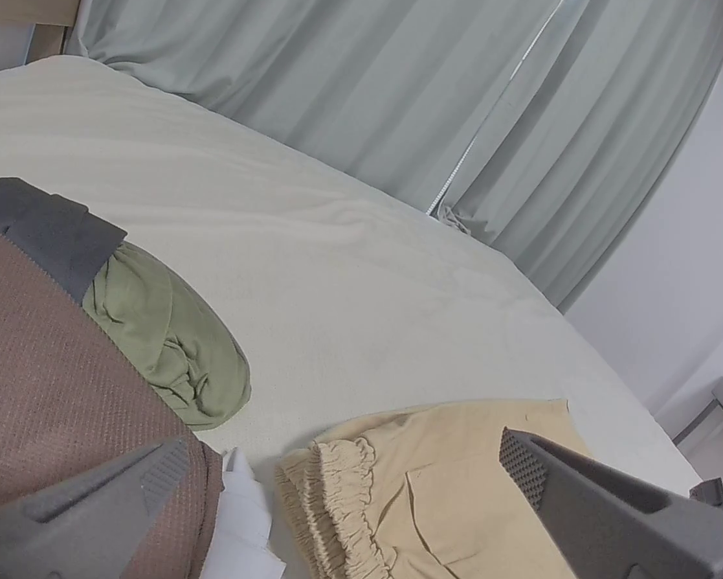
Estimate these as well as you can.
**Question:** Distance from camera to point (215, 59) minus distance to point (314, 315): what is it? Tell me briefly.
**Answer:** Point (215, 59) sits 0.439 m further back.

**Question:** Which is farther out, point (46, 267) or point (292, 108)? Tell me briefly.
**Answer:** It's point (292, 108).

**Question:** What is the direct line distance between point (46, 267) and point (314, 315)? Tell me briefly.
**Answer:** 0.252 m or so.

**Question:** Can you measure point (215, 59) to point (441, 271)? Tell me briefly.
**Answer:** My estimate is 0.872 m.

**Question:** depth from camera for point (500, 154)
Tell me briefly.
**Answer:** Roughly 1.317 m from the viewpoint.

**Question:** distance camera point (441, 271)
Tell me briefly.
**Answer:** It's 0.758 m away.

